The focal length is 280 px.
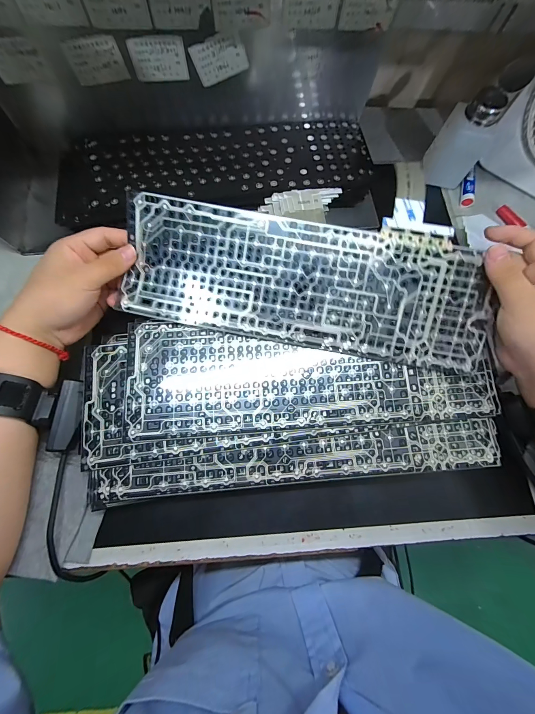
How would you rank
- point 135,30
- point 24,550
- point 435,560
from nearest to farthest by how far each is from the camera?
point 24,550, point 135,30, point 435,560

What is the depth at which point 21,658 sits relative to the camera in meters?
0.431

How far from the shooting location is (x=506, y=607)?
0.992m

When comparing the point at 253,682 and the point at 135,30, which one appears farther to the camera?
the point at 135,30

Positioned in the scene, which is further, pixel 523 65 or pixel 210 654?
pixel 523 65

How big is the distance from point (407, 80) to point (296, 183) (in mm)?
322

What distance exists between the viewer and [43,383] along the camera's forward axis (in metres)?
0.272

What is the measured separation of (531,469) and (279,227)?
373 millimetres

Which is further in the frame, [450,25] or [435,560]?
[435,560]

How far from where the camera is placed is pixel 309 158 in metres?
0.381

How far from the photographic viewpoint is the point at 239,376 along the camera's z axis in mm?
283

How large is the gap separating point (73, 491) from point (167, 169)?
397 millimetres

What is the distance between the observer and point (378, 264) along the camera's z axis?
27.5 centimetres

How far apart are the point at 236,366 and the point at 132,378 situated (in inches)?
4.07

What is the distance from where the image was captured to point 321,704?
0.164 metres

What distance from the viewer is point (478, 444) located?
27.7cm

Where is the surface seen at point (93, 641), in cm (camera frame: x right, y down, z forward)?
(-32.2, 52.6, 51.8)

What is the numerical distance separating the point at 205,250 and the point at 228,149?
206 mm

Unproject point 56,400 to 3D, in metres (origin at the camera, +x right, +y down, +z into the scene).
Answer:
(-0.204, 0.042, 0.272)

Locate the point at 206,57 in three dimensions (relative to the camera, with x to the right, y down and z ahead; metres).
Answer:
(-0.071, -0.346, 0.324)

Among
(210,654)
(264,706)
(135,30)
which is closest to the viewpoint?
(264,706)

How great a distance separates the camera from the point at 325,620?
247 mm

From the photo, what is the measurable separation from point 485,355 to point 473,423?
0.071m
